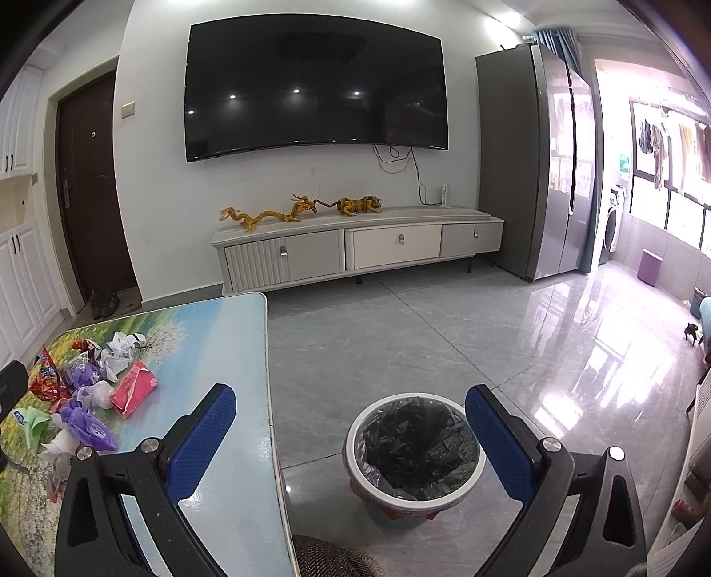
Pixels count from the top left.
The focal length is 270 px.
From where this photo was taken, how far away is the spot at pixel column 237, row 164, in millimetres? 1213 millimetres
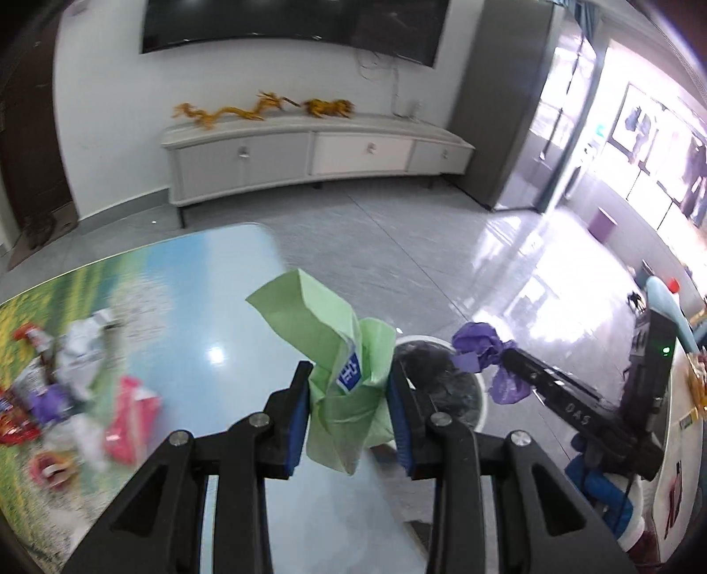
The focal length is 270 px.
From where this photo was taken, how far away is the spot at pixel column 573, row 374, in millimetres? 873 millimetres
